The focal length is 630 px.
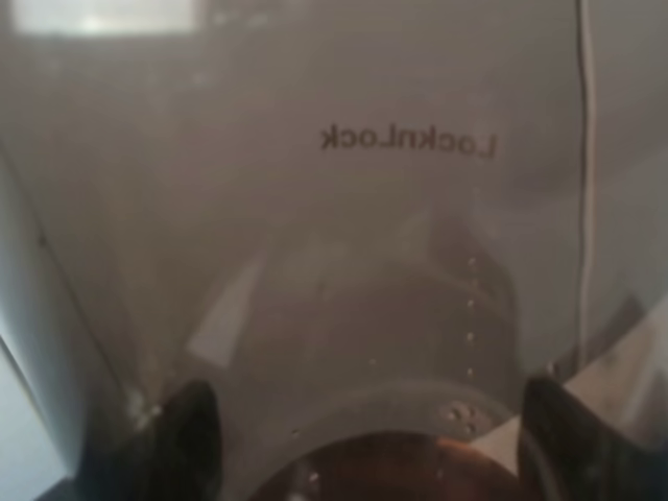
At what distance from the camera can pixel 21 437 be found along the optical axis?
1.222 ft

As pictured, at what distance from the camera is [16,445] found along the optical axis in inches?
14.65

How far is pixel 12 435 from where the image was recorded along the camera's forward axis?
0.372 meters

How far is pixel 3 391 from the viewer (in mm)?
368
